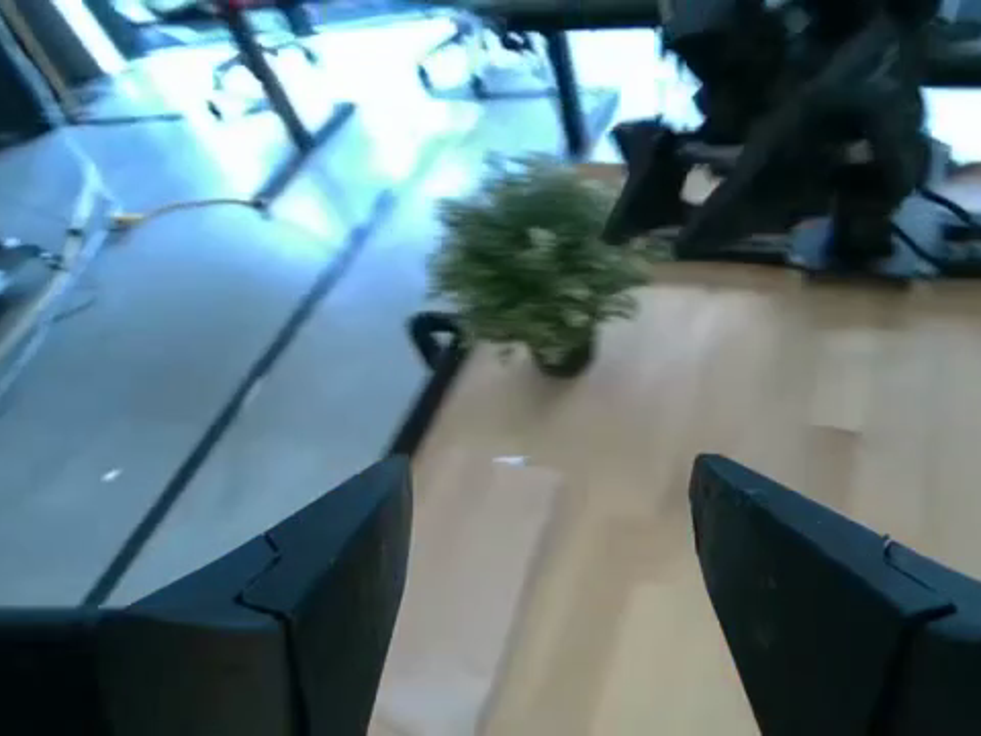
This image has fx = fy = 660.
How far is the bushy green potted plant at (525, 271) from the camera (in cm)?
54.6
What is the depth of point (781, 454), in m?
0.544
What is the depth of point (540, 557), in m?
0.545
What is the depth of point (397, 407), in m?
1.837
